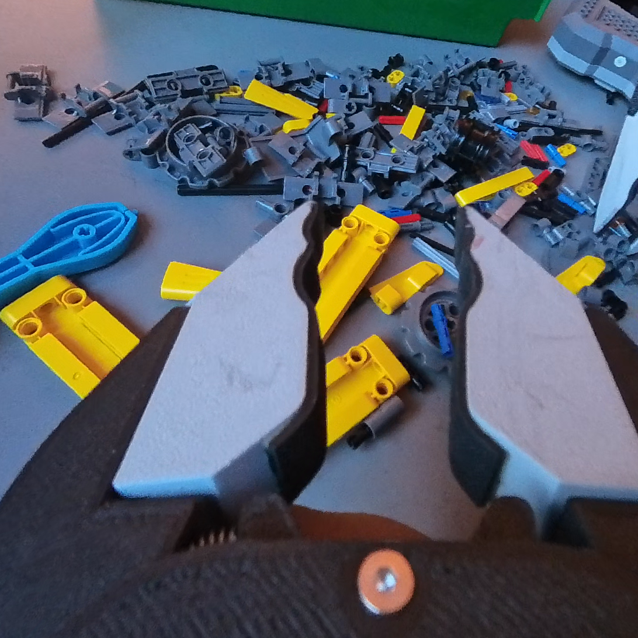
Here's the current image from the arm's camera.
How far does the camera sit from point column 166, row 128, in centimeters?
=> 21.6
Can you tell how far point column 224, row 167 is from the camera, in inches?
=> 8.3
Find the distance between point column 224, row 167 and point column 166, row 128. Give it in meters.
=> 0.032
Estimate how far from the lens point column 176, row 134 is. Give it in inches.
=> 8.5
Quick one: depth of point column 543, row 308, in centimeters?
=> 8.7
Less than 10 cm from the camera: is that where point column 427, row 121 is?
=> no
